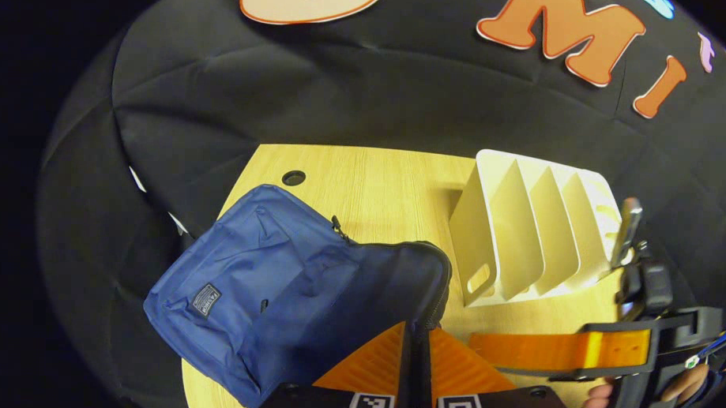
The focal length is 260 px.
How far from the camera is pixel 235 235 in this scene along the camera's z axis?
0.330 meters

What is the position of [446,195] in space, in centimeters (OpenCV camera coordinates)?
(19.5, -2.5, 56.8)

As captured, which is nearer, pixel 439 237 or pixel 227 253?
pixel 227 253

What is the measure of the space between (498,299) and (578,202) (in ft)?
0.923

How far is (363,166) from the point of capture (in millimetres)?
621

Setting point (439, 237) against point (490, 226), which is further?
point (439, 237)

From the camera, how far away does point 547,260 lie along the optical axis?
358 mm

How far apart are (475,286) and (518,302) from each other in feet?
0.329

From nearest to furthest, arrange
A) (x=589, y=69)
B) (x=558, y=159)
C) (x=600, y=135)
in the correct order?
(x=589, y=69), (x=600, y=135), (x=558, y=159)

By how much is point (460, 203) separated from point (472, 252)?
12.1 centimetres

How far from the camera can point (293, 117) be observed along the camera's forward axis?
559 mm

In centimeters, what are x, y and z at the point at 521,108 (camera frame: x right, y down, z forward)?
(35.1, -26.4, 46.2)

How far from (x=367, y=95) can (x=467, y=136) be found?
27.2cm

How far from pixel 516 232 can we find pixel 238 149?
0.695 meters

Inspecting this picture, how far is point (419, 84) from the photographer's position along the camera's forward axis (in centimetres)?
45.7

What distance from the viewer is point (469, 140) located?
0.586m

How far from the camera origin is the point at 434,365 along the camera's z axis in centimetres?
8.2

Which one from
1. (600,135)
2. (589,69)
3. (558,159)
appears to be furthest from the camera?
(558,159)

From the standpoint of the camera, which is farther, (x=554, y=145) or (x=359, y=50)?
(x=554, y=145)

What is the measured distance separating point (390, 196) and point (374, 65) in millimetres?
322

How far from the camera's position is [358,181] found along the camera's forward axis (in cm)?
58.4

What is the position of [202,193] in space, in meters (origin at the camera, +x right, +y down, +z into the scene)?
(-0.502, -0.046, 0.670)

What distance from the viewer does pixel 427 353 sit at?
93 millimetres
